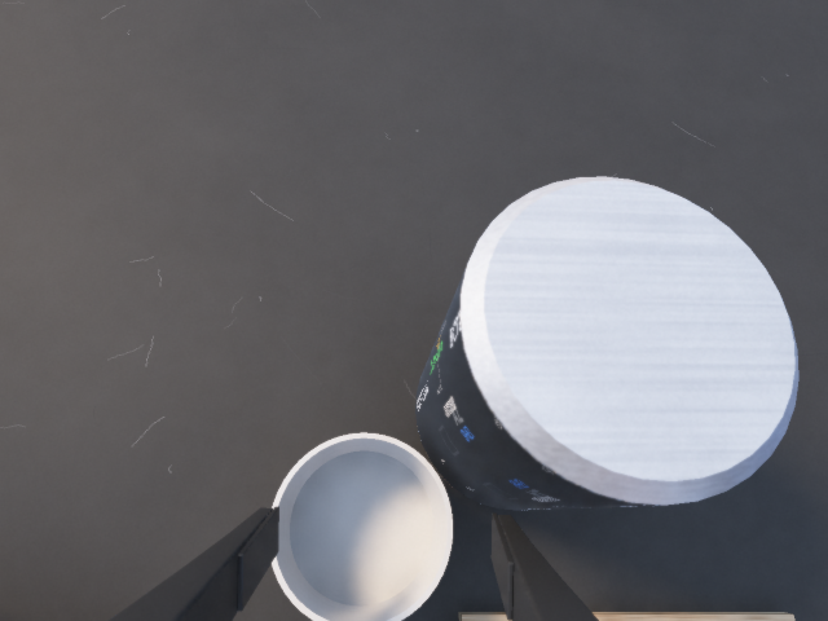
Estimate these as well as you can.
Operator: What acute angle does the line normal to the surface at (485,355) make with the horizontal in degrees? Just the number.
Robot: 46
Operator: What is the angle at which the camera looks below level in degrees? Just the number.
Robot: 68
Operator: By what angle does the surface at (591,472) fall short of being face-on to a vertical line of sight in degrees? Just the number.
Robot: 45
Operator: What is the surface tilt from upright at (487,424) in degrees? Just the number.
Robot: 0
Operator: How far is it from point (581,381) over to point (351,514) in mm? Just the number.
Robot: 118
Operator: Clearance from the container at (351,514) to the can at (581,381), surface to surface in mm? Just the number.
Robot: 5
